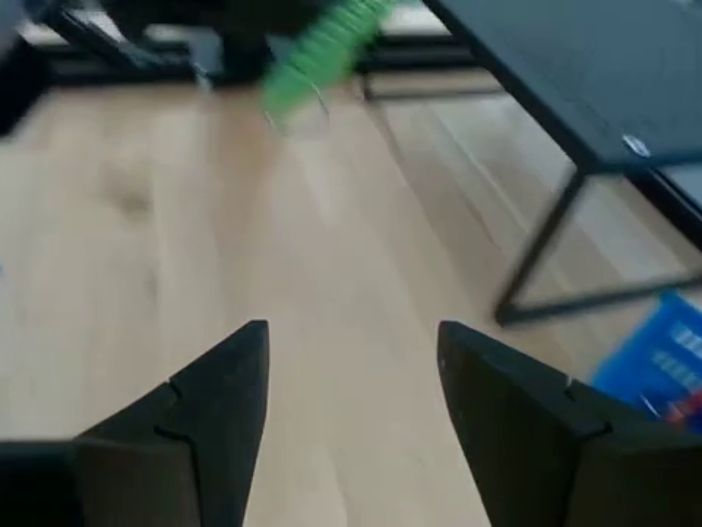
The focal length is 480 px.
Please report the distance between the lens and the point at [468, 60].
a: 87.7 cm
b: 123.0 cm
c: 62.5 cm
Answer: c
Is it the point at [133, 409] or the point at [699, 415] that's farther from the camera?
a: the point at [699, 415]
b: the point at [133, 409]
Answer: a
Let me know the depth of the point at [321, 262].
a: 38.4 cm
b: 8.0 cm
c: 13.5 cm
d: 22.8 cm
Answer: a
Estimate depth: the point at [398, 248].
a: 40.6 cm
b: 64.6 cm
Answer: a
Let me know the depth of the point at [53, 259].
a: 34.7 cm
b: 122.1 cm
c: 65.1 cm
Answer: a
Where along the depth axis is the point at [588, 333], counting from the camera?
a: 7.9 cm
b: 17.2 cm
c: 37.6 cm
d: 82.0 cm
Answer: c
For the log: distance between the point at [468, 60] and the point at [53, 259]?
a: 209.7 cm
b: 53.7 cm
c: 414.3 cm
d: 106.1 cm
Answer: b
